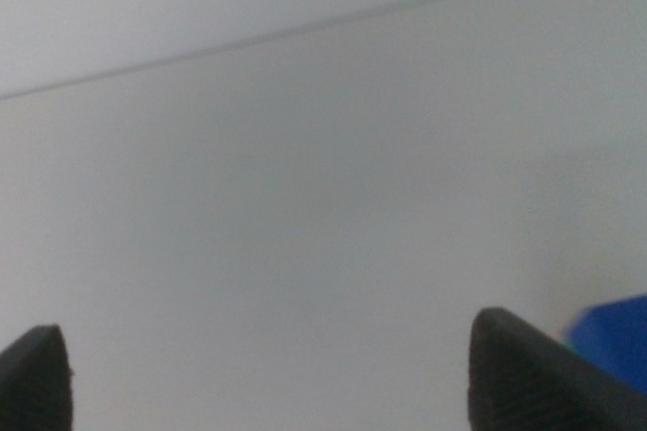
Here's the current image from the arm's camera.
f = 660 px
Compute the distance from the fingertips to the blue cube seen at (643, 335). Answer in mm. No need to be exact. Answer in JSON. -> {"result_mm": 280}
